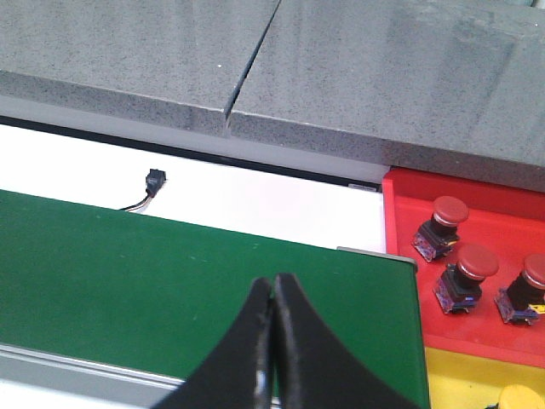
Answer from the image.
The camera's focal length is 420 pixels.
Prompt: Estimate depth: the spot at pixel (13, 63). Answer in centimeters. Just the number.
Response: 55.5

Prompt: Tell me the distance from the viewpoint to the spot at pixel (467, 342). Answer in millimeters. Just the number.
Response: 390

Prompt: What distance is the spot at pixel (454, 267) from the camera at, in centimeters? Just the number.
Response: 43.4

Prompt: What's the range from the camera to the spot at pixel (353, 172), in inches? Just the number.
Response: 22.5

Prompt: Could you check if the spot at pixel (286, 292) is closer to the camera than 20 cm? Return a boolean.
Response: true

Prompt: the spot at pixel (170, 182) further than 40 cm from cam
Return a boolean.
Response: true

